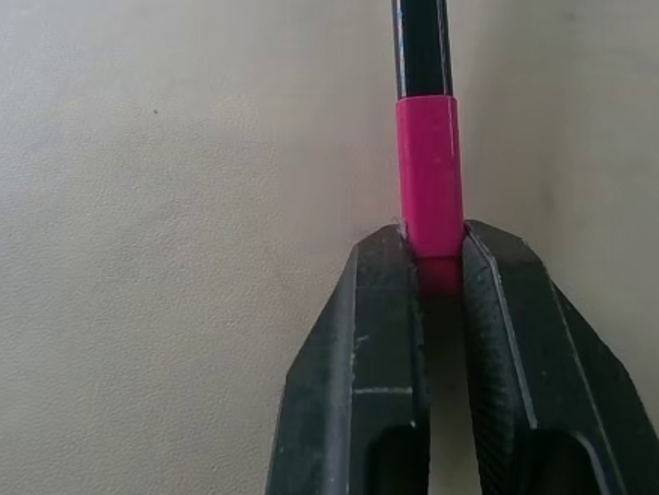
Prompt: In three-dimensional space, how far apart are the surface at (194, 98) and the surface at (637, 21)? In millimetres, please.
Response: 87 mm

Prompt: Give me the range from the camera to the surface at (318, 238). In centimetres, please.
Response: 10 cm

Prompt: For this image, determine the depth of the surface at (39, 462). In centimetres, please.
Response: 9 cm

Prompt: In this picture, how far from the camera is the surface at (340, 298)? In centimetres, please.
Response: 8 cm

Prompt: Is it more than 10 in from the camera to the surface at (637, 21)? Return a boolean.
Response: false

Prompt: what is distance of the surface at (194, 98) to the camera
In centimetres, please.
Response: 11 cm

